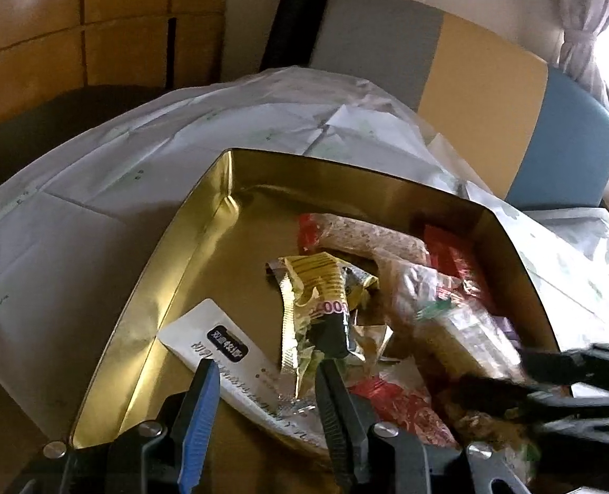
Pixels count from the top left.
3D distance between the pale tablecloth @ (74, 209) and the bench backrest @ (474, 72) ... 106.0 centimeters
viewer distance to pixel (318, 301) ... 18.9 centimeters
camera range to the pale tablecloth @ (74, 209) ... 26.5 centimeters
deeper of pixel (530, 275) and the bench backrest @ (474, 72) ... the bench backrest @ (474, 72)
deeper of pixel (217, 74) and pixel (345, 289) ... pixel (217, 74)
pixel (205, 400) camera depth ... 8.5 centimeters
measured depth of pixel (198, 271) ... 23.0 centimeters
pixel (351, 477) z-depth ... 6.2 centimeters
